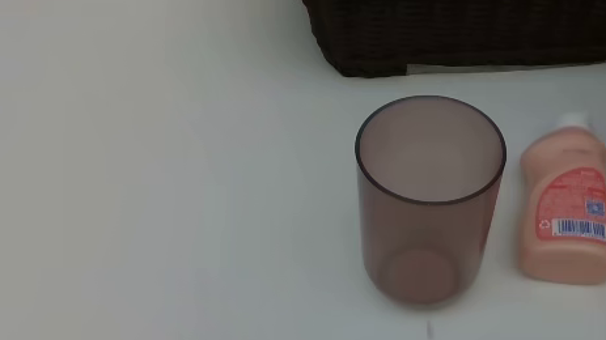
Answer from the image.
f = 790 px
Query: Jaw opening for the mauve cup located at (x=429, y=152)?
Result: Approximately 0.061 m
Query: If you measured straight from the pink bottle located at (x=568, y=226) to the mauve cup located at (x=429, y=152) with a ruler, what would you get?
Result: Approximately 0.093 m
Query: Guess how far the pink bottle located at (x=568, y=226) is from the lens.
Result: Approximately 0.421 m
